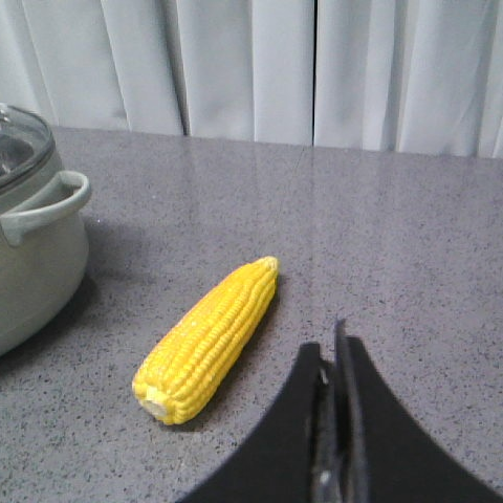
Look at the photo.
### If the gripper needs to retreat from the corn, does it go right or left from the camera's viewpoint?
right

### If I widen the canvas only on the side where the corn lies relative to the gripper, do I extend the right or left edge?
left

